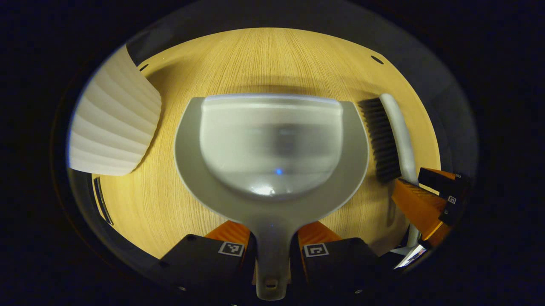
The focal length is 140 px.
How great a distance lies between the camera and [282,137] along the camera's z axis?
0.467 ft

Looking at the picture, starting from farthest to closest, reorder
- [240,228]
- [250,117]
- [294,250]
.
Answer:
[250,117]
[240,228]
[294,250]

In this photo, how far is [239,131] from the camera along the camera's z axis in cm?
13.9

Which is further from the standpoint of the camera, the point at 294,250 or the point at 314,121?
the point at 314,121

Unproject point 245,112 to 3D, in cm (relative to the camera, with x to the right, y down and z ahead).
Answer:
(-2.9, -5.2, 13.8)

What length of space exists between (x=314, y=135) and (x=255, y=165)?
0.242 feet

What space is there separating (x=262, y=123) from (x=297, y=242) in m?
0.129

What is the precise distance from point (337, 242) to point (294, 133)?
0.124 meters

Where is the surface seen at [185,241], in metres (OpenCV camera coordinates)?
(-0.057, 0.065, 0.056)

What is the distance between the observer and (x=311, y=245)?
64 millimetres

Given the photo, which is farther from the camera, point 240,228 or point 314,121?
point 314,121

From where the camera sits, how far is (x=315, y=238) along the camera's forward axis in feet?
0.252

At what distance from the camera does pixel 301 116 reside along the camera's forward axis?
0.142 m

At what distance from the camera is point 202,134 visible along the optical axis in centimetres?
13.6

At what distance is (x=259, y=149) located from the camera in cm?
14.0

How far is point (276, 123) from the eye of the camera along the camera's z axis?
0.464 ft

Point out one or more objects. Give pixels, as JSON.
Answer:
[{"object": "dustpan", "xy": [272, 144]}, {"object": "wooden desktop", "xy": [264, 55]}]
